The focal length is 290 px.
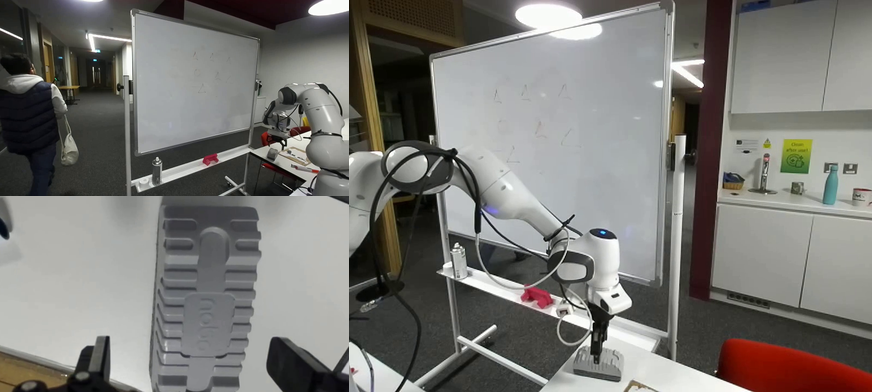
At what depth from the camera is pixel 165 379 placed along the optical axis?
0.190 m

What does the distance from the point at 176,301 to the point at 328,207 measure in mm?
135

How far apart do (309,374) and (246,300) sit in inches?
2.32

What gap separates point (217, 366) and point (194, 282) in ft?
0.191

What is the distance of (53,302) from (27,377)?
7.2 cm

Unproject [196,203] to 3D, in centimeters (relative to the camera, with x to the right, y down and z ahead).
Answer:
(1.5, -6.3, 21.3)

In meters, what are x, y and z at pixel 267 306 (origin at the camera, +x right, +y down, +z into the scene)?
(0.072, 0.011, 0.241)

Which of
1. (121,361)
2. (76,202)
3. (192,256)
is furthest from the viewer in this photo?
(121,361)

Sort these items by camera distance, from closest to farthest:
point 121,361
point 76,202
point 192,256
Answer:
point 192,256 < point 76,202 < point 121,361

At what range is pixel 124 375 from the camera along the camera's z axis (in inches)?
9.50

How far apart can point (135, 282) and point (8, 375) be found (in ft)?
0.441

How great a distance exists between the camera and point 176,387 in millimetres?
190

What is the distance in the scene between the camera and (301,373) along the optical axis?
135 millimetres

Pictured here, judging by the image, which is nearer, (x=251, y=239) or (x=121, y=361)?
(x=251, y=239)

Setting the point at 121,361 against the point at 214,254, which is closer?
the point at 214,254

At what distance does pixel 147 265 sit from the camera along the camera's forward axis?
219mm

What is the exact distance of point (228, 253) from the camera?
171 millimetres

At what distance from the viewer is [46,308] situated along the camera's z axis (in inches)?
8.55

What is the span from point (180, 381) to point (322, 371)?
0.292 feet

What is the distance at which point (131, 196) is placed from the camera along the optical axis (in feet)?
0.673

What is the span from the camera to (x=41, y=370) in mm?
228

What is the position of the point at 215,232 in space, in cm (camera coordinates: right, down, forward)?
(2.3, -3.5, 17.2)

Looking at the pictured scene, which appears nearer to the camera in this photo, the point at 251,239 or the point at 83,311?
the point at 251,239
